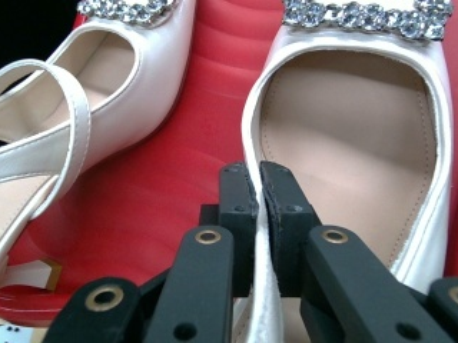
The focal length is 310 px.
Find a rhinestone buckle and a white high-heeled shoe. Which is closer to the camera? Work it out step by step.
Rhinestone buckle: at (418, 25), depth ≈ 10.8 cm
White high-heeled shoe: at (66, 125), depth ≈ 13.1 cm
Compare the depths: 10.8 < 13.1
Answer: rhinestone buckle
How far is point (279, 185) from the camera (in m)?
0.094
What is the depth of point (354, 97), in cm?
13.8
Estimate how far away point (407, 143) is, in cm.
12.7
